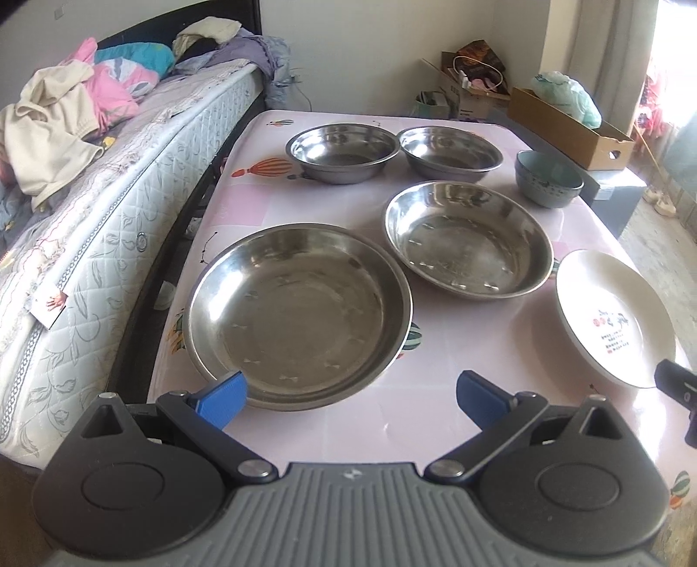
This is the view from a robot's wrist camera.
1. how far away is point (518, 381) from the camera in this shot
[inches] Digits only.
9.9
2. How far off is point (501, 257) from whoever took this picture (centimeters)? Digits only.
34.1
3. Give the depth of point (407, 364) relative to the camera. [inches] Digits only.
10.5
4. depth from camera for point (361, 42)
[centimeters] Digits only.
141.5
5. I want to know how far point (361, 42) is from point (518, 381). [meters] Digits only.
1.907
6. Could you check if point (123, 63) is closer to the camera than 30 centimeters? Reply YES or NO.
NO
